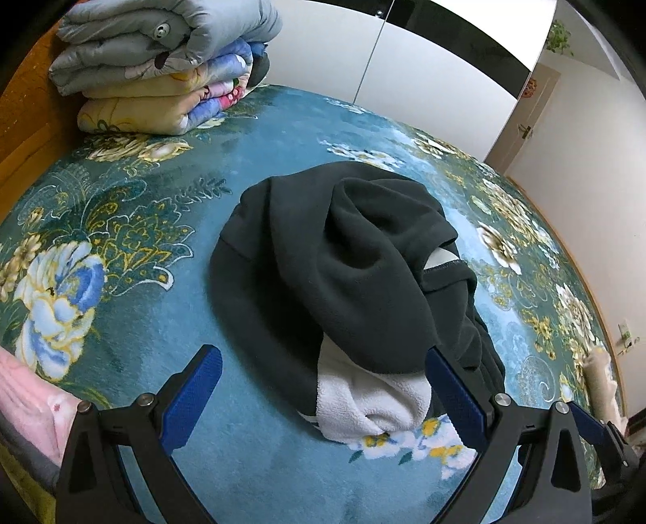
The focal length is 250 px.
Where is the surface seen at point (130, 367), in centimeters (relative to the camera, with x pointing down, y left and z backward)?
(8.5, 17.8, -16.8)

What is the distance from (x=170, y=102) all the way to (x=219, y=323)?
0.489 meters

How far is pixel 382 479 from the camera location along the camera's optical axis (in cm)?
16.7

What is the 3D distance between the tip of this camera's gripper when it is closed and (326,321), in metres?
0.025

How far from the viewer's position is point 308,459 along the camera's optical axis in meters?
0.169

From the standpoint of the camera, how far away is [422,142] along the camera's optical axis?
84.5 centimetres

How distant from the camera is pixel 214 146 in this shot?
429mm

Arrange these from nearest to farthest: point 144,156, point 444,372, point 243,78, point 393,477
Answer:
1. point 444,372
2. point 393,477
3. point 144,156
4. point 243,78

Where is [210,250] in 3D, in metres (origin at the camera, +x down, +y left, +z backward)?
(-0.031, 0.132, -0.275)

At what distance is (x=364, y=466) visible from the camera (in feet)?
0.571

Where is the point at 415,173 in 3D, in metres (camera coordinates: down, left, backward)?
(-0.270, -0.246, -0.577)

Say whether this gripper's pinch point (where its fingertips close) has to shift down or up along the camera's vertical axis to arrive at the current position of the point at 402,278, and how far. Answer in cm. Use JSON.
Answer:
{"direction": "up", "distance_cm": 3.3}

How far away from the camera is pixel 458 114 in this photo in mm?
1124

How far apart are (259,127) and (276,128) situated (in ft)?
0.145

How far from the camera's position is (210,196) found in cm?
33.3

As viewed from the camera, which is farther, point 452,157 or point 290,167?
point 452,157

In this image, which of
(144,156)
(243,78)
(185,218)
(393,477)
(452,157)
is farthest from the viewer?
(452,157)

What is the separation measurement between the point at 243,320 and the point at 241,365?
0.044m

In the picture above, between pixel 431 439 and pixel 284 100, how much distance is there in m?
1.023

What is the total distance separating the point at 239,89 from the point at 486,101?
57.46 inches

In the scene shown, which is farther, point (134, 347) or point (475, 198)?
point (475, 198)

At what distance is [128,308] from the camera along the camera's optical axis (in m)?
0.200

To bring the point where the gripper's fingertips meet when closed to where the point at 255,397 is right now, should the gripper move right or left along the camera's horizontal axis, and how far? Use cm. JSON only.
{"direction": "left", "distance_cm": 5.7}

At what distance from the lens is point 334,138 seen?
1.931ft

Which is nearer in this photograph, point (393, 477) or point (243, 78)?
point (393, 477)

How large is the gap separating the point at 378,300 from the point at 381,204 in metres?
0.088

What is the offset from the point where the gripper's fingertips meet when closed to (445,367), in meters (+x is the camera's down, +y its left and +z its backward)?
(0.003, -0.052, 0.041)
